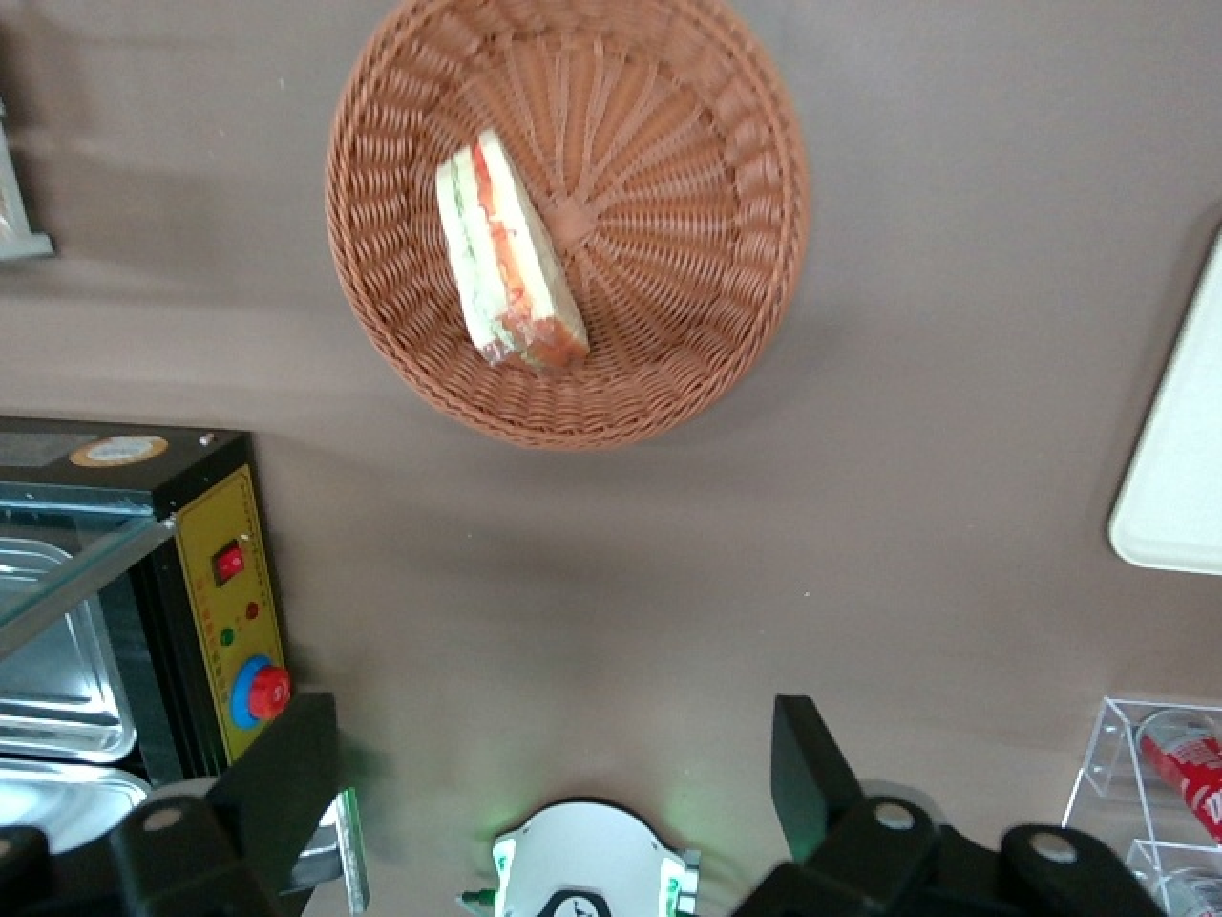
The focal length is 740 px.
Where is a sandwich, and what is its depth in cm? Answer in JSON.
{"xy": [506, 258], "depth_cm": 41.4}
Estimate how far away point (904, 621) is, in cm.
59.2
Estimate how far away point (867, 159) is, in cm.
46.7
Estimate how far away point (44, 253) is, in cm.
53.5
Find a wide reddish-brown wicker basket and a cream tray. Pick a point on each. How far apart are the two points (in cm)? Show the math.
Wide reddish-brown wicker basket: pixel (669, 323), depth ≈ 50.8 cm
Cream tray: pixel (1184, 459), depth ≈ 51.6 cm
Offset in the image plane ≈ 37.4 cm
Depth offset = 51.6 − 50.8 = 0.8 cm
Straight-line distance = √(offset in the image plane² + depth offset²) = √(37.4² + 0.8²) = 37.4 cm
